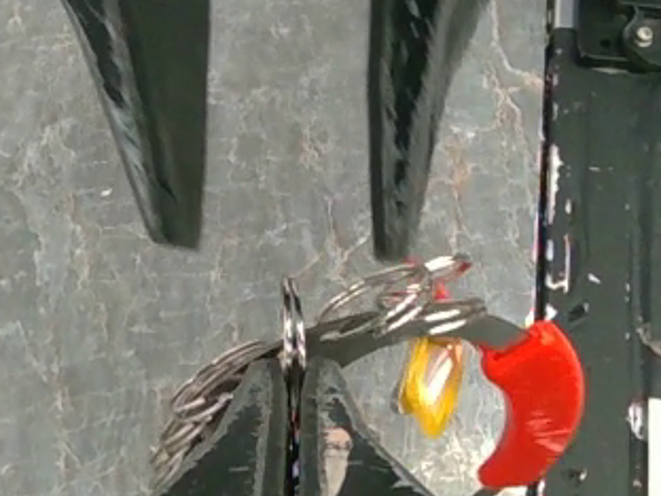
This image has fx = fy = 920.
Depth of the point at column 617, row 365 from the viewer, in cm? Close to 42.7 centimetres.
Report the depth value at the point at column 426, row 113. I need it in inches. 4.8 inches, roughly.
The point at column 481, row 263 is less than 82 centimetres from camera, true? Yes
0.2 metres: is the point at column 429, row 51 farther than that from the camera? No
